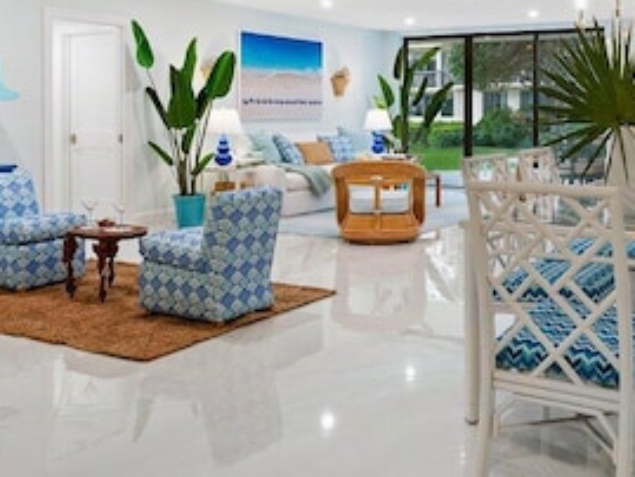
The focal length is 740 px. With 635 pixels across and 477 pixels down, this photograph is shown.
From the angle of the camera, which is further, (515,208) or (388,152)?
(388,152)

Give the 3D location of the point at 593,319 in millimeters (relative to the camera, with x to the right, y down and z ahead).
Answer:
(797, 242, 2090)

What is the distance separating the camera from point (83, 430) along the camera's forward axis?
3140 mm

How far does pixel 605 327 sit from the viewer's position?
2293 millimetres

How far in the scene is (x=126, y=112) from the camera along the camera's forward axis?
7.92 m

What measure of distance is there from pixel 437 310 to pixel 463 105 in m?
6.90

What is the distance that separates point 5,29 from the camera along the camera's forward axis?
685cm

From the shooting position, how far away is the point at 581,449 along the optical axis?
8.55 feet

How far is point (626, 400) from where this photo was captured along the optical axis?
208 cm

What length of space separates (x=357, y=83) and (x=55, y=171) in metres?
4.65

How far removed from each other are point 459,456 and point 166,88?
6489 millimetres

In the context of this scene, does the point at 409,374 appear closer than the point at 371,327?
Yes

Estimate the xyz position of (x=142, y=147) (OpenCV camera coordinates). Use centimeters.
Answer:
(-173, -97, 816)

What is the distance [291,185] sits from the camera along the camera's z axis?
857 cm

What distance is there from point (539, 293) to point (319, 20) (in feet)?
25.8

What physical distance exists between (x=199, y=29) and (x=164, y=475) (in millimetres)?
6712

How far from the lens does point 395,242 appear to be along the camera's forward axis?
6780 mm

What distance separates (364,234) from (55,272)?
2.47 m

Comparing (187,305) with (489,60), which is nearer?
(187,305)

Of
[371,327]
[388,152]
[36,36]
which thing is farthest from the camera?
[388,152]

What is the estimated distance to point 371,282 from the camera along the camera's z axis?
209 inches

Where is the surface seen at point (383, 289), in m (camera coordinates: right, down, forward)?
(0.46, 0.33, 5.09)

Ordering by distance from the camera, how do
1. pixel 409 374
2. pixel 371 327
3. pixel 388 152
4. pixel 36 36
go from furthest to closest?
1. pixel 388 152
2. pixel 36 36
3. pixel 371 327
4. pixel 409 374
